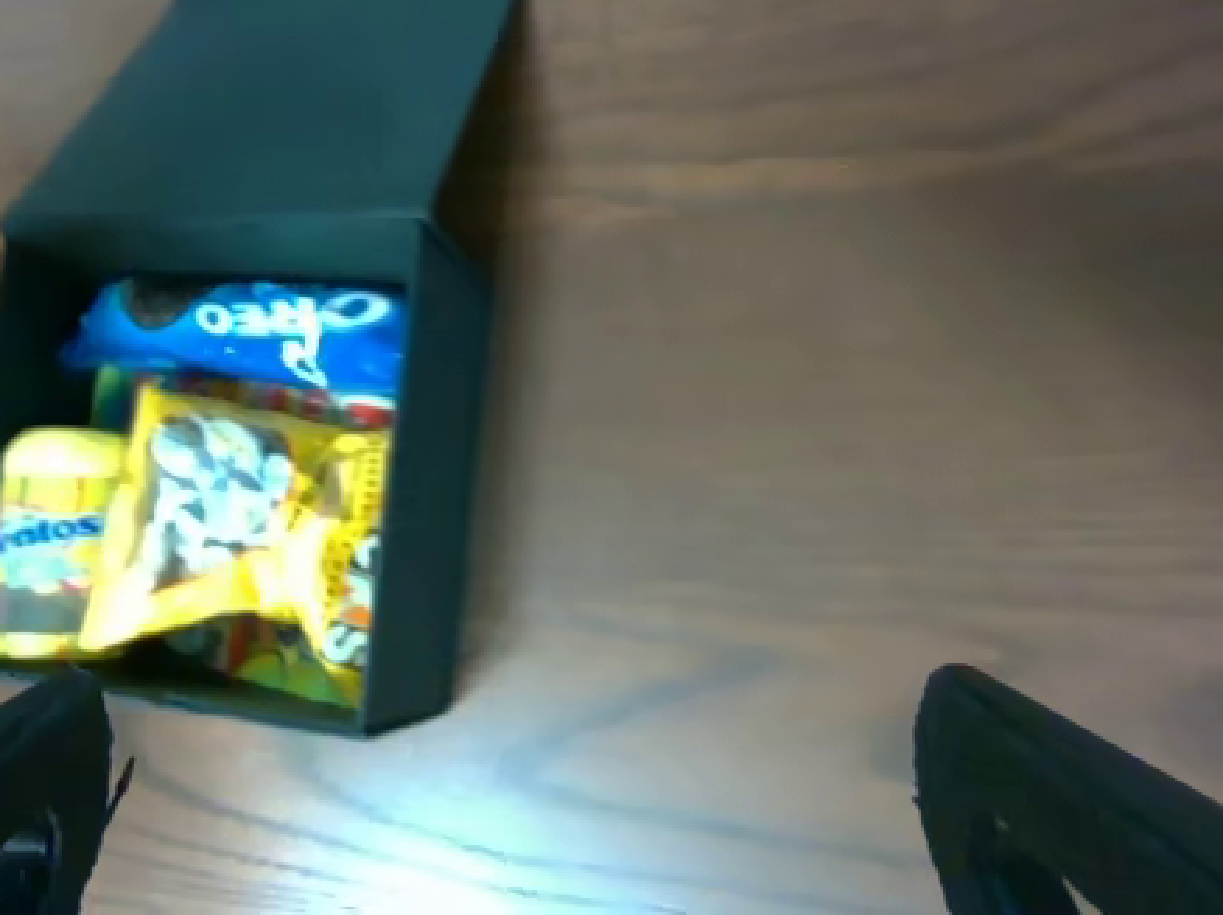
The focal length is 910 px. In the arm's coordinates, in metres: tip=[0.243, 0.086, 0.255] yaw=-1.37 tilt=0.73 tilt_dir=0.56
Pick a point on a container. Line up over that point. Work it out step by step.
Container: pixel (454, 471)
Spot straight below the gripper: (711, 664)
Gap right in the image ≈ -0.095 m
Gap up in the image ≈ 0.073 m
Image right, in the arm's axes = (cos(yaw), sin(yaw)) = (cos(-1.37), sin(-1.37)) = (0.199, -0.980)
Image up, in the arm's axes = (-sin(yaw), cos(yaw)) = (0.980, 0.199)
Move = gap right × image right + gap up × image up = -0.095 × (0.199, -0.980) + 0.073 × (0.980, 0.199) = (0.053, 0.108) m
New position = tip + move = (0.243, 0.086) + (0.053, 0.108) = (0.296, 0.194) m
Length of the move = √(0.053² + 0.108²) = 0.120 m
Lined up already (within 0.02 m)? 0.120 ≥ 0.02, so no
